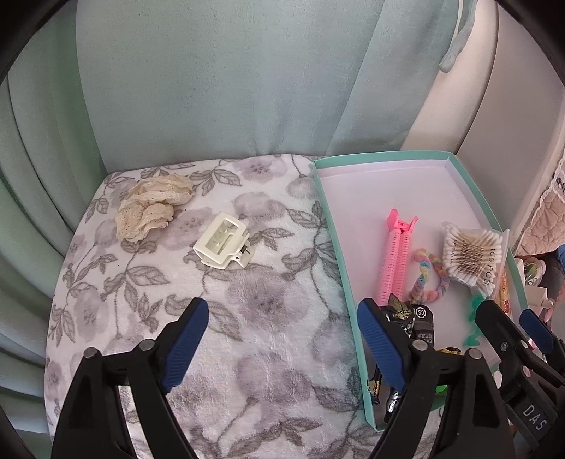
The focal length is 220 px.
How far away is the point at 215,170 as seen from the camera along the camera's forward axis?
29.5cm

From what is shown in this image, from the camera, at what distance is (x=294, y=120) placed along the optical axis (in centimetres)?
26.0

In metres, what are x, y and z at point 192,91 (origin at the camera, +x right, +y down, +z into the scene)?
(-0.112, -0.190, 0.207)

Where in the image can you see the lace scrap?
(152, 207)

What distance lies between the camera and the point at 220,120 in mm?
254

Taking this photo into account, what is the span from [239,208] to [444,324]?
267 millimetres

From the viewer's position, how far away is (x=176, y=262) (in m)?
0.218

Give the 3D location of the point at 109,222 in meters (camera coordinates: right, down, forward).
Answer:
(-0.255, -0.030, 0.247)

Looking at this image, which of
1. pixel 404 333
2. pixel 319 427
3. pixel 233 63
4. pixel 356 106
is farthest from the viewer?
pixel 356 106

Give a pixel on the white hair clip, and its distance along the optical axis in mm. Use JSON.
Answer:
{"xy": [222, 245], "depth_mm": 204}

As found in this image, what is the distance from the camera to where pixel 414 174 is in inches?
10.10

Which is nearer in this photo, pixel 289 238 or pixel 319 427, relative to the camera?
pixel 319 427

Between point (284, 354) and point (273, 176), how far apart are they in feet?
0.739

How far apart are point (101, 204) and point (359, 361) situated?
0.420m

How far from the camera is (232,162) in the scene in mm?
296

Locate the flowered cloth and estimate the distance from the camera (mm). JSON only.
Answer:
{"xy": [268, 318], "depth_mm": 188}

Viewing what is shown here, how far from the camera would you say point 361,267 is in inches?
8.11

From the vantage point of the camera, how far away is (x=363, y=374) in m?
0.142

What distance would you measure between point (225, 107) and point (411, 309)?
0.301m

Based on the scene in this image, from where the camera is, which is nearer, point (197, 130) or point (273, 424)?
point (273, 424)
